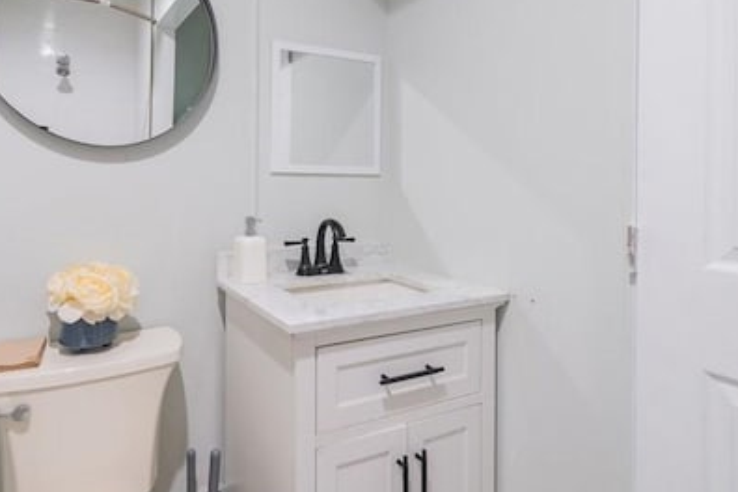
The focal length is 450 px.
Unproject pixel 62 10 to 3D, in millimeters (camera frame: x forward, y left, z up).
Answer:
(1058, 848, 650)

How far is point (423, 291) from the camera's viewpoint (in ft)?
4.55

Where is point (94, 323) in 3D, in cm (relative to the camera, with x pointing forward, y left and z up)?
(106, 69, -19)

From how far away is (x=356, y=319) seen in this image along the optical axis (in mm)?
1054

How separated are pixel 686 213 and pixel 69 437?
143 cm

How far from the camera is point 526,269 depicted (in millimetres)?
1308

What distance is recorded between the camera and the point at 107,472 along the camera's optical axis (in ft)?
3.60

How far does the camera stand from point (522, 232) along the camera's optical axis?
130 cm

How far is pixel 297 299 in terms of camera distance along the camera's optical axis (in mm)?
1196

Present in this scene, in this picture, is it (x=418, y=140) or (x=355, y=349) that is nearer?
(x=355, y=349)

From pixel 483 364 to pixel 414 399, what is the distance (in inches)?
9.8

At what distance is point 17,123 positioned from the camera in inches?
41.3

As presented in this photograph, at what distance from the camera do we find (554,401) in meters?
1.28

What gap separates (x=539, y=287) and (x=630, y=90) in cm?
51

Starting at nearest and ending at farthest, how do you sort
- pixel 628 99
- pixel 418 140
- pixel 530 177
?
1. pixel 628 99
2. pixel 530 177
3. pixel 418 140

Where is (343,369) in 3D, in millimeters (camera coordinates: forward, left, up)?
(1085, 72, -276)

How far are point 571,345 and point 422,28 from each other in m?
1.07

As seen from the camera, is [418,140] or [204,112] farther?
[418,140]

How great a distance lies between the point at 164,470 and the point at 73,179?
0.92 m

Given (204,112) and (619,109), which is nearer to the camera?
(619,109)

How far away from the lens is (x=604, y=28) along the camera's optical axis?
1.10 m

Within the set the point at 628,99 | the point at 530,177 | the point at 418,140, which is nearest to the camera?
the point at 628,99

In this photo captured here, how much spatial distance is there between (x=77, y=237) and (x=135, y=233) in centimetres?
16
